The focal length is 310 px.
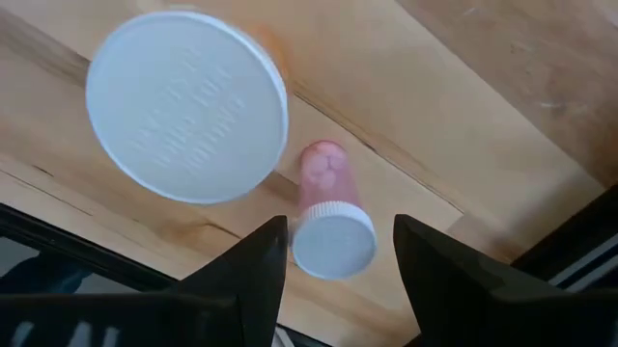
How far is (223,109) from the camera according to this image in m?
0.07

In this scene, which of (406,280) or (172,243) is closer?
(406,280)

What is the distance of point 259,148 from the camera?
0.07 m

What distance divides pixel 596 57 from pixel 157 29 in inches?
6.32

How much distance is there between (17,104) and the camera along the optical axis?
5.24 inches

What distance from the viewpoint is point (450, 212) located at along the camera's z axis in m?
0.16

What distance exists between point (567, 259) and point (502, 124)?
9.8 cm

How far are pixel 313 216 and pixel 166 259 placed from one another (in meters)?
0.12

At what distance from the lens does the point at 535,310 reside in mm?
47

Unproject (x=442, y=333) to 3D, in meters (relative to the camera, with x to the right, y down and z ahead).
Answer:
(0.030, 0.038, 0.074)

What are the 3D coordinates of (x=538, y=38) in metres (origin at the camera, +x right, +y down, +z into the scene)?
(0.088, -0.054, 0.123)

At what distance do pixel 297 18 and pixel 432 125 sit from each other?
7.3 cm

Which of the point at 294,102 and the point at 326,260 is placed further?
the point at 294,102

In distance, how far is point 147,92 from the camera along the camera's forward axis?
69 mm

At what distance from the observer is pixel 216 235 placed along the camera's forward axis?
0.557ft

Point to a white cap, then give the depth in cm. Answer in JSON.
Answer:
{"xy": [332, 244], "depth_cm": 9.6}

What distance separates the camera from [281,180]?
15.3cm

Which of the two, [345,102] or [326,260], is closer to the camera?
[326,260]
